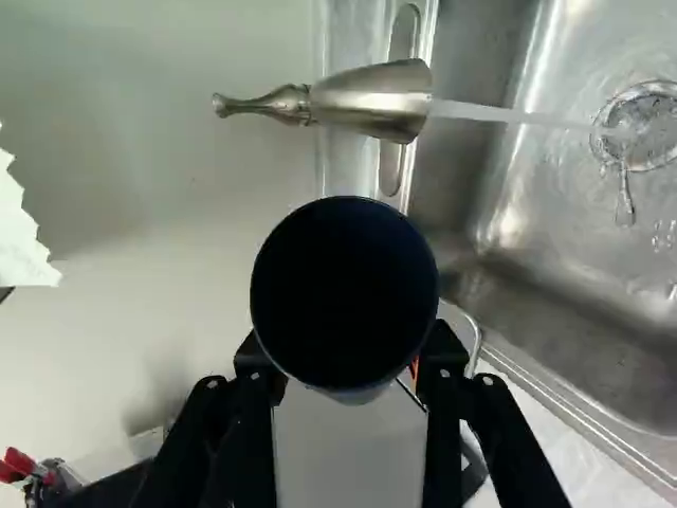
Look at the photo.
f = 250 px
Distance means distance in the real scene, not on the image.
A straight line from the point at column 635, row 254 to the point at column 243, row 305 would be 65.2 cm long.
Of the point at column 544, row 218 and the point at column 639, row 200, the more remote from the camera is the point at column 544, row 218.
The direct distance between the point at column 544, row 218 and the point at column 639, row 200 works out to 11.5 cm.
